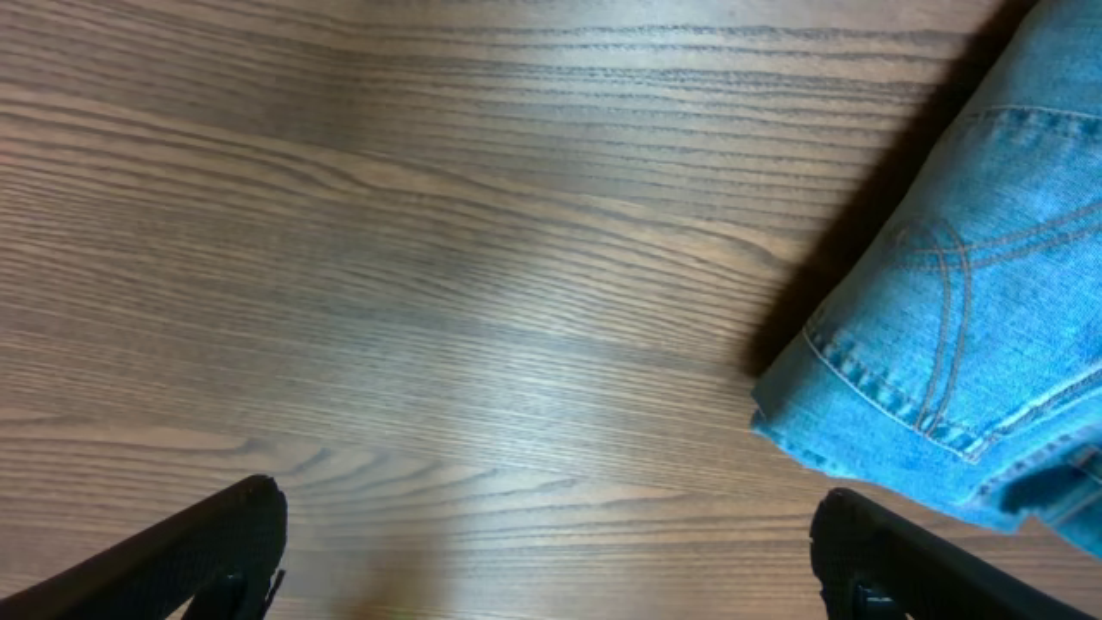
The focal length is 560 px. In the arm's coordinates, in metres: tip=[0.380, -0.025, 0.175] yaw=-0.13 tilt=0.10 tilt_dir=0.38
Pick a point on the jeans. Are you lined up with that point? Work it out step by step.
Jeans: pixel (927, 396)
Going straight down, the gripper lands at: (518, 228)
Offset right in the image: about 0.170 m
Offset up in the image: about -0.056 m
Image right, in the arm's axes = (cos(yaw), sin(yaw)) = (cos(-0.13), sin(-0.13)) = (0.992, -0.130)
Image up, in the arm's axes = (-sin(yaw), cos(yaw)) = (0.130, 0.992)
Move = offset right * image right + offset up * image up = 0.170 * (0.992, -0.130) + (-0.056) * (0.130, 0.992) = (0.161, -0.078) m
Target = tip + move = (0.380, -0.025) + (0.161, -0.078) = (0.541, -0.103) m
Distance to move = sqrt(0.161^2 + (-0.078)^2) = 0.179 m
Lined up (within 0.02 m)? 0.179 >= 0.02, so no
